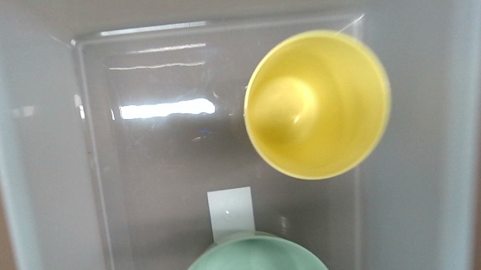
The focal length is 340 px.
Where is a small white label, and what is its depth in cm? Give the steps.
Pixel: (231, 205)
Edge pixels: (228, 190), (234, 232)
Size in pixels = sqrt((234 - 228)^2 + (232 - 190)^2) = 42 px
Real size: about 3.7 cm
Distance from the camera = focal length * real size / size in pixels = 340 * 3.7 / 42 = 30.0 cm
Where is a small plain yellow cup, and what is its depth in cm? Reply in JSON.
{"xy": [319, 95], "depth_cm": 24.0}
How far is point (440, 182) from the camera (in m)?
0.266
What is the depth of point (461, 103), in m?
0.188
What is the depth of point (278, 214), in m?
0.277
